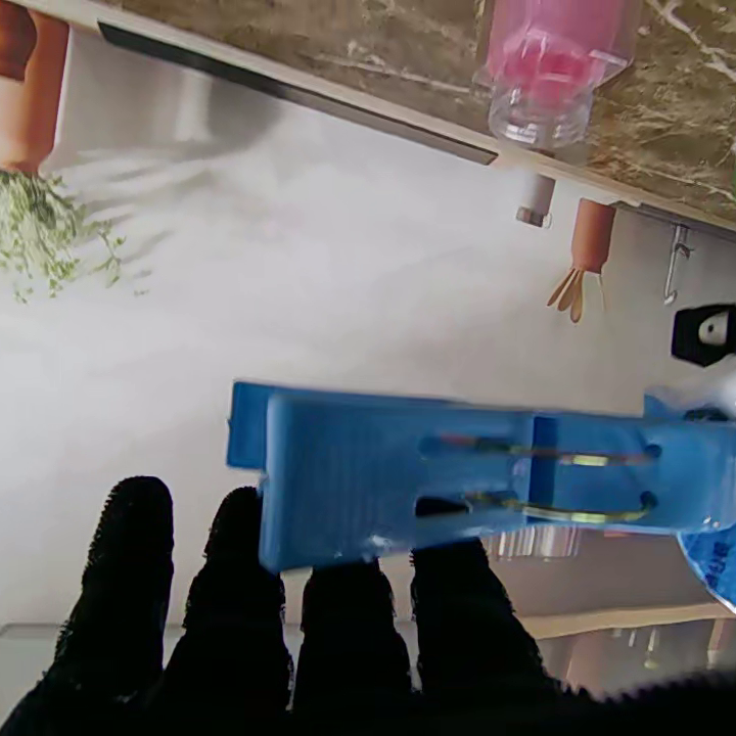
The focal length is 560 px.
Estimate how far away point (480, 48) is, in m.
0.45
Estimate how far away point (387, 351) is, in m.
0.73
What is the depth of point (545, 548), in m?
0.82
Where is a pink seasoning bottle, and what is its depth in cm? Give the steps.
Location: (559, 39)
Edges: (484, 74), (615, 74)
Apparent span = 615 − 484 = 131 px
Actual span ≈ 6.2 cm
Distance from the camera = focal length × actual span / apparent span = 560 × 6.2 / 131 = 26.5 cm
